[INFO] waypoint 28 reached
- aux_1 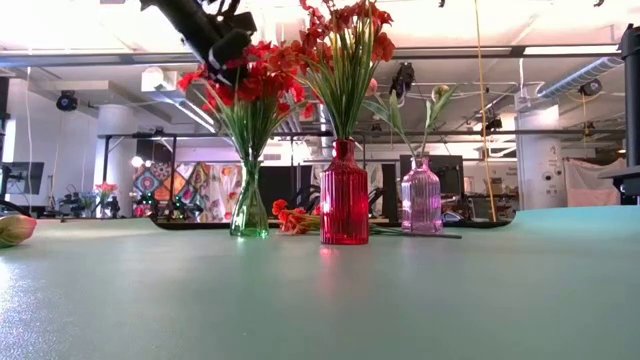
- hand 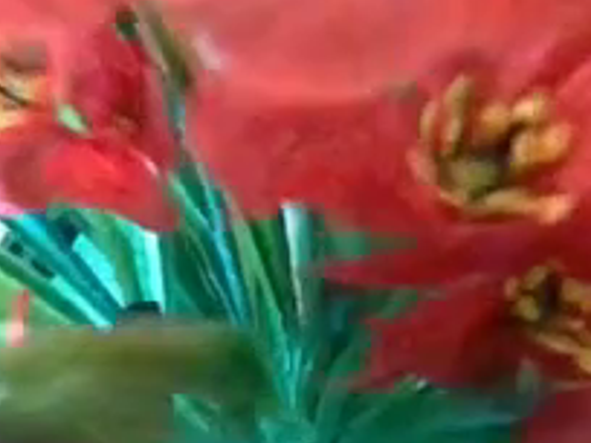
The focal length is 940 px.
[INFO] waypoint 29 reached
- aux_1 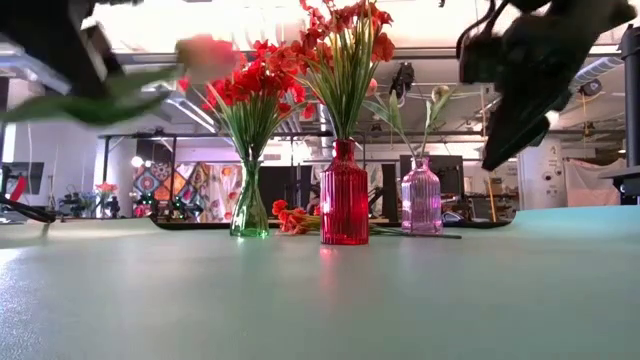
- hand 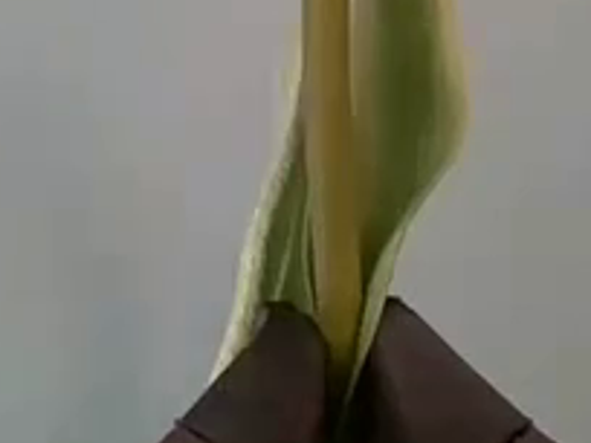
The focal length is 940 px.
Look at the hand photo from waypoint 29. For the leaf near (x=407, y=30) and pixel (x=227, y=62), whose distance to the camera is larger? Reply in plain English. Farther: pixel (x=227, y=62)
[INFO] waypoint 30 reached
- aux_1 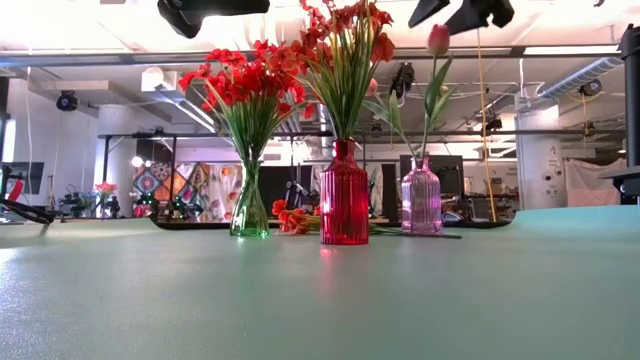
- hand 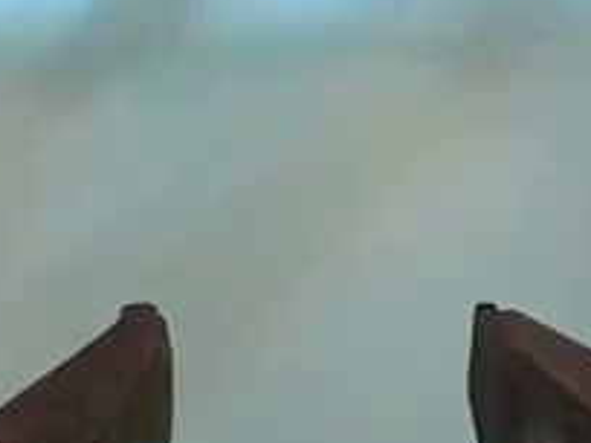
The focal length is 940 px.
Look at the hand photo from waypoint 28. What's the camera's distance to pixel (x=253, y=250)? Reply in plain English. The depth is 89 millimetres.
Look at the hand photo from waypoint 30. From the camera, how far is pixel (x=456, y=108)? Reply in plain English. 493 millimetres.
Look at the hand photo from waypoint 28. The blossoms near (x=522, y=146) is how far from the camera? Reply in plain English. Depth: 78 millimetres.
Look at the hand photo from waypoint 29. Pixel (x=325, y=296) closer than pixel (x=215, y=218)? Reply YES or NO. YES
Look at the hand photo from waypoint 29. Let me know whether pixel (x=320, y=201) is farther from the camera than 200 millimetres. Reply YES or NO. NO
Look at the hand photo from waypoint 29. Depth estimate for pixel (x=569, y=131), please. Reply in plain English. About 253 millimetres from the camera.
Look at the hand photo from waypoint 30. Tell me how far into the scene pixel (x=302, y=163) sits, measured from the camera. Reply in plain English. 466 millimetres, roughly.
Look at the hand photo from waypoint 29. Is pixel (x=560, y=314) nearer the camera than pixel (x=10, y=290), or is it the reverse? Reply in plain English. Pretty sure it's pixel (x=10, y=290).
